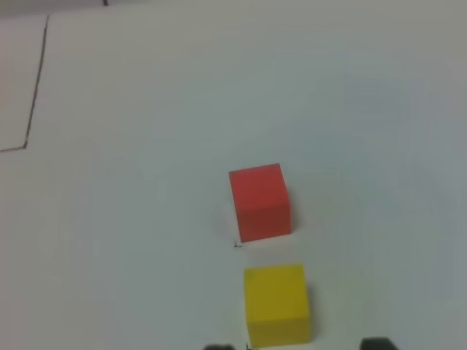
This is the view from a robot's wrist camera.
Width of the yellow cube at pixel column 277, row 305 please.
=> 3.9 cm
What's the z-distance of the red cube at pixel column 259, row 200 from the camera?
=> 41.3 cm
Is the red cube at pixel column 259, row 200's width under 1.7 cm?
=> no
